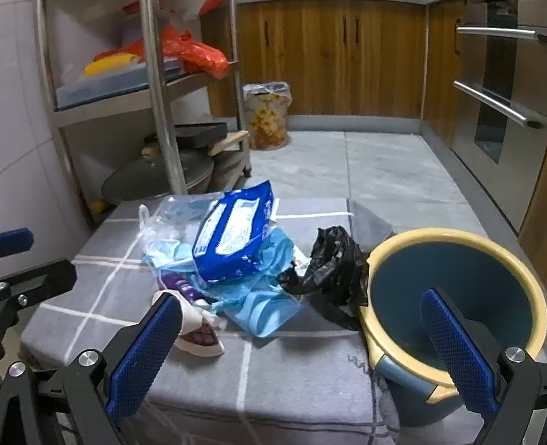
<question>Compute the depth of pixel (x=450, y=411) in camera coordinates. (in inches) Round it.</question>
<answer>13 inches</answer>
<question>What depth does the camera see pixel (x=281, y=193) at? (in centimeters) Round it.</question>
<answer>107 centimeters</answer>
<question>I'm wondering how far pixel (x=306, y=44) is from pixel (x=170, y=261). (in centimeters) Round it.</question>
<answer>139 centimeters</answer>
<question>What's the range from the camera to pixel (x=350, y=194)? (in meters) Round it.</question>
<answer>1.03 meters</answer>
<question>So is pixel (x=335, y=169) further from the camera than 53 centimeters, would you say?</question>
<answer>yes</answer>
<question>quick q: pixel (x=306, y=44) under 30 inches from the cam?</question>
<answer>no</answer>
